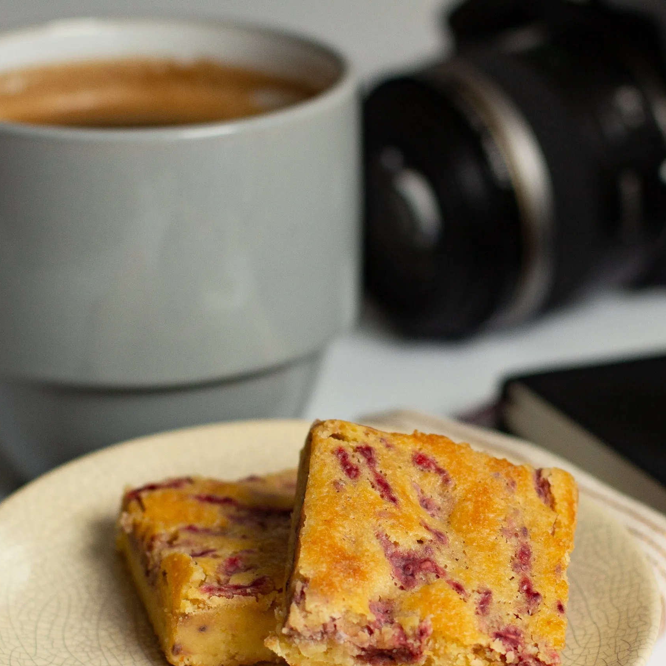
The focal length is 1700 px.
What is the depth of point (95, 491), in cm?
33.2
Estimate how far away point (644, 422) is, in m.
0.36
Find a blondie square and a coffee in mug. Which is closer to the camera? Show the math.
Blondie square: pixel (425, 565), depth ≈ 28.2 cm
Coffee in mug: pixel (131, 93), depth ≈ 38.1 cm
Comparison: 28.2 < 38.1
Answer: blondie square
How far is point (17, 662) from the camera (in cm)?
28.8
